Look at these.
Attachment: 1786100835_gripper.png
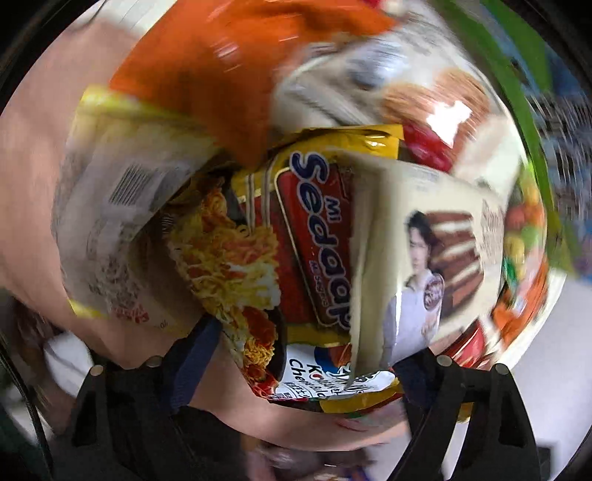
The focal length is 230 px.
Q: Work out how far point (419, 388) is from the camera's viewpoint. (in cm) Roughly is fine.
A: 6 cm
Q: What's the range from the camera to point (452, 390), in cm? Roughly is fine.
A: 5 cm
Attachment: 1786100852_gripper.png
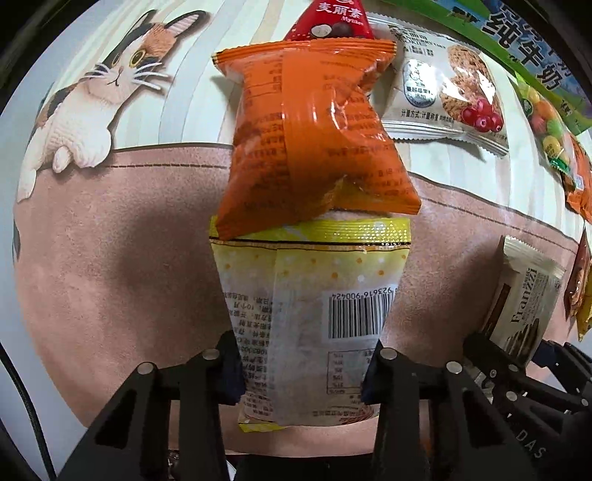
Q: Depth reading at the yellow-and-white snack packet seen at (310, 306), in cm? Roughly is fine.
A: 7 cm
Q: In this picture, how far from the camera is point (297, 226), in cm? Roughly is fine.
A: 7 cm
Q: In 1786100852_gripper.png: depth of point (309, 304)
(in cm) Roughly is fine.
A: 7 cm
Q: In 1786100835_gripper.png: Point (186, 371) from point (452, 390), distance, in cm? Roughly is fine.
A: 9 cm
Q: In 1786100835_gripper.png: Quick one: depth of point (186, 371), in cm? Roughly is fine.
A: 7 cm
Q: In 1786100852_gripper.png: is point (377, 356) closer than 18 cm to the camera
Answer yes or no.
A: yes
